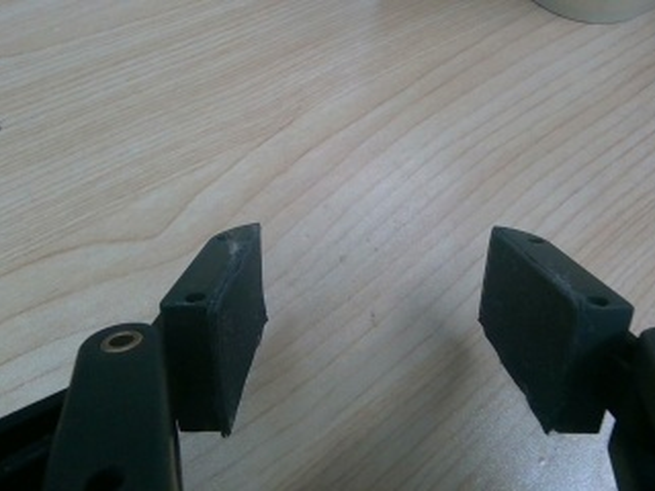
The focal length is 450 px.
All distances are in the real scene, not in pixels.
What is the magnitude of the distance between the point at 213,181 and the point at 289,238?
32 mm

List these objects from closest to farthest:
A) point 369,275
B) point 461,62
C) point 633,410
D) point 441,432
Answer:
1. point 633,410
2. point 441,432
3. point 369,275
4. point 461,62

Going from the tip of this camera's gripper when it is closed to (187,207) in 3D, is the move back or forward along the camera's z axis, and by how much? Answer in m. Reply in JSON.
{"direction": "forward", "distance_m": 0.022}

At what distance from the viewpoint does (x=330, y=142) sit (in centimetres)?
14.7

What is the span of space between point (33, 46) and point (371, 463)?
0.191 metres

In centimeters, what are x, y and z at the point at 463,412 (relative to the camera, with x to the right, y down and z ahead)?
(3.3, 4.0, 10.7)

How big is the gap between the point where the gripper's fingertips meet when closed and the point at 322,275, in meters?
0.017

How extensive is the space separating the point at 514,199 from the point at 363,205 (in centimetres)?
4.7

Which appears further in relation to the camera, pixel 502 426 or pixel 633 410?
pixel 502 426

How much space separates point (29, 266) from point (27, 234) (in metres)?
0.011

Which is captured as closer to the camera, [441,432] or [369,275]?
[441,432]

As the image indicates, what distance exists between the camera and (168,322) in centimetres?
7.0

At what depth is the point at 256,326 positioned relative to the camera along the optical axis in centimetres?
9.7

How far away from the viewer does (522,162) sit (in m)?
0.143

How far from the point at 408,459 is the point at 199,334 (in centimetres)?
6.1

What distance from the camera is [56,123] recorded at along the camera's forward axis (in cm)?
15.3

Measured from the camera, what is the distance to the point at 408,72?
0.163m

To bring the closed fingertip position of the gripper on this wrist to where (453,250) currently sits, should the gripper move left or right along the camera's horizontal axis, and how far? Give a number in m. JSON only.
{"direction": "right", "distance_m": 0.025}

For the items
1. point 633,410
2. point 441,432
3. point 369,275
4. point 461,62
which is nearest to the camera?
point 633,410

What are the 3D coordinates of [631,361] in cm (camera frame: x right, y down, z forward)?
(4.7, 1.8, 6.8)

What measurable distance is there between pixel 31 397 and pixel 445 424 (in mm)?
101

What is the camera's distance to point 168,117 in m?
0.153

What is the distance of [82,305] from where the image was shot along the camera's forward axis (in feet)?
0.396

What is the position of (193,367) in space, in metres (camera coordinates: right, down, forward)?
(-0.022, 0.020, 0.072)

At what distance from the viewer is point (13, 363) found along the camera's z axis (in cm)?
11.3

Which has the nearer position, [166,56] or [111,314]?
[111,314]

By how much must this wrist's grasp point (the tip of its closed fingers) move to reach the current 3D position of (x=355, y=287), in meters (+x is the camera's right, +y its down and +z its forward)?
(-0.004, 0.004, 0.009)
